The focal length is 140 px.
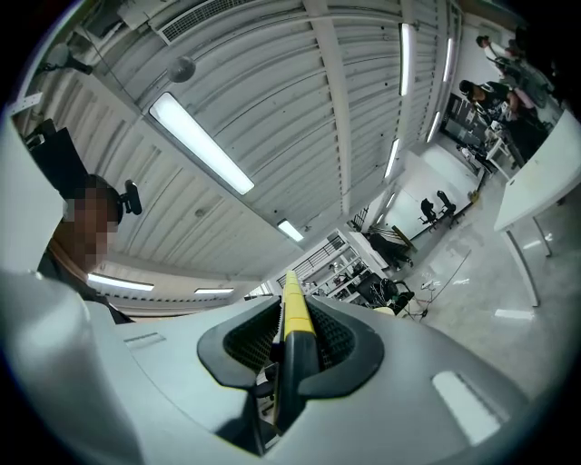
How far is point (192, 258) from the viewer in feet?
7.529

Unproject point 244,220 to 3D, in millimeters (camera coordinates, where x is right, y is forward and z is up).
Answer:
(-835, 2371, 146)

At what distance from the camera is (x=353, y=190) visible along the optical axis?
12.037 ft

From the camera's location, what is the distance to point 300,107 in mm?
1362

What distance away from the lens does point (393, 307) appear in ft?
4.520

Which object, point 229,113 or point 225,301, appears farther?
point 225,301

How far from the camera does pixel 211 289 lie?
9.609 ft

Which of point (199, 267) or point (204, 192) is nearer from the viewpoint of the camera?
point (204, 192)

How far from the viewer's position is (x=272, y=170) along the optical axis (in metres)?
1.906

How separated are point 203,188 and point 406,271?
19.317 feet

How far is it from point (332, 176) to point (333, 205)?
1133 mm

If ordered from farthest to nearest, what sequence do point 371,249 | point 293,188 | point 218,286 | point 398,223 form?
point 398,223, point 371,249, point 218,286, point 293,188

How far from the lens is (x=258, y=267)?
4.227m

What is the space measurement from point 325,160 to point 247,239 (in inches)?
86.72

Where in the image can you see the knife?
(295, 328)

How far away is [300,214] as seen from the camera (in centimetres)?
321.2

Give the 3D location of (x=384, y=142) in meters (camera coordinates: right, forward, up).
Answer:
(2.308, 2.682, 2.142)

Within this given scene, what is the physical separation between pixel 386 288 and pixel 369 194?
12.622 ft
